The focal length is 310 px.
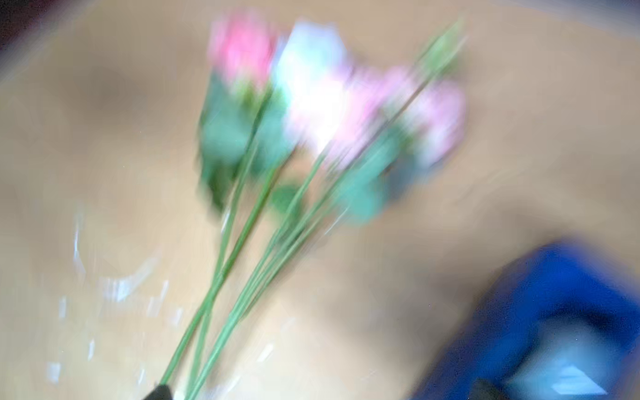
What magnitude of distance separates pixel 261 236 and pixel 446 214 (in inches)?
5.78

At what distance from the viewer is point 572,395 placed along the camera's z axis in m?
0.139

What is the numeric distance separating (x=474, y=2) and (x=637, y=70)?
0.504ft

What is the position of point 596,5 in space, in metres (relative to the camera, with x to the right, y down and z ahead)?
(0.267, -0.174, 0.318)

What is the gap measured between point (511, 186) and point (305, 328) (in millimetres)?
190

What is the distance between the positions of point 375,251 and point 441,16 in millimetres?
244

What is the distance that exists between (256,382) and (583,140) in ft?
1.016

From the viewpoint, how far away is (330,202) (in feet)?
0.842

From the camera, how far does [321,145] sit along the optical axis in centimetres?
24.1

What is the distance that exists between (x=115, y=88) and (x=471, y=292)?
385 millimetres

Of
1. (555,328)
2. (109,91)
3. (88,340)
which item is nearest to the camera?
(555,328)

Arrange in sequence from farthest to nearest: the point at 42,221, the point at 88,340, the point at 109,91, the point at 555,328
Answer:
the point at 109,91 → the point at 42,221 → the point at 88,340 → the point at 555,328

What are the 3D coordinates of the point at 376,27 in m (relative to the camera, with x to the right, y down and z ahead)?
(0.058, -0.164, 0.333)

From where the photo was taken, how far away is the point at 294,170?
0.893 feet

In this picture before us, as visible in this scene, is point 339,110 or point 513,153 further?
point 513,153

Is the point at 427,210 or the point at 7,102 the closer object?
the point at 427,210

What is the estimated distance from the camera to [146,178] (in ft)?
0.936

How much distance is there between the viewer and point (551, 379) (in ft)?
0.468

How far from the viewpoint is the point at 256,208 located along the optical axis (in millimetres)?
261

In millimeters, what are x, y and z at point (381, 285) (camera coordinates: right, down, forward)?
(46, 59, 227)

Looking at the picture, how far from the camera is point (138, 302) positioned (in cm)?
23.9

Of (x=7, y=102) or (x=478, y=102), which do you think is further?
(x=7, y=102)

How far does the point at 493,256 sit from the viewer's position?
0.229 meters
